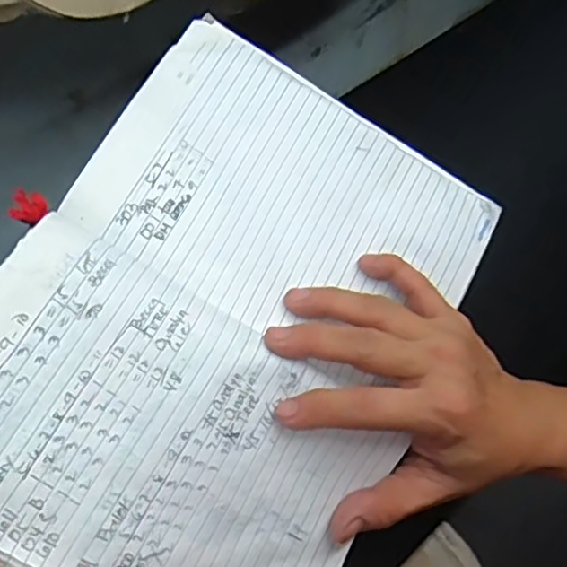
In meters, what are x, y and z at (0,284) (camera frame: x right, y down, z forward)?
(-0.113, 0.001, 0.249)

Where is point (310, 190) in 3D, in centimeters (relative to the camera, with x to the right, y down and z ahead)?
(1.4, -4.8, 32.9)

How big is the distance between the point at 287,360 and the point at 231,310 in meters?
0.035

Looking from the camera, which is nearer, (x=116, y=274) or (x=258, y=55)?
(x=116, y=274)

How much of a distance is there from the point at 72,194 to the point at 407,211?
0.574 feet

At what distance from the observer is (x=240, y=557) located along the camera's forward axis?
0.902 ft

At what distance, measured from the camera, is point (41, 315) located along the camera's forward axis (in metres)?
0.254

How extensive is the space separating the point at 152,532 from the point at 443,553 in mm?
308

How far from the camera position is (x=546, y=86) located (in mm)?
854

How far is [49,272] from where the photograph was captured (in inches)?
10.09

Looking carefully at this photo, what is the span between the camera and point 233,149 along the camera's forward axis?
31.6 centimetres

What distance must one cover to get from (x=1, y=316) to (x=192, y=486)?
0.106 m

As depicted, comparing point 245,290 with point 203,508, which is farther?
point 245,290

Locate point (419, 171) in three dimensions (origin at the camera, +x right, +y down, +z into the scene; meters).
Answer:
(0.076, -0.062, 0.354)

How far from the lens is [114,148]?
0.293m

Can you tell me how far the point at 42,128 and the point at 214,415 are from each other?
337mm

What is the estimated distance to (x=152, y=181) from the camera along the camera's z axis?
0.967ft

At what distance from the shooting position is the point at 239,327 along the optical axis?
11.59 inches

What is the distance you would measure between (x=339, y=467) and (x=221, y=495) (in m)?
0.060

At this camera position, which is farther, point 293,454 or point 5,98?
point 5,98

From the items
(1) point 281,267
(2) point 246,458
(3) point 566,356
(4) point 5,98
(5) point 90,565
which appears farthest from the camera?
(3) point 566,356

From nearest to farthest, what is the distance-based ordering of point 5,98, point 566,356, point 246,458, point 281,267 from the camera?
point 246,458
point 281,267
point 5,98
point 566,356

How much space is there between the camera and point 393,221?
342mm
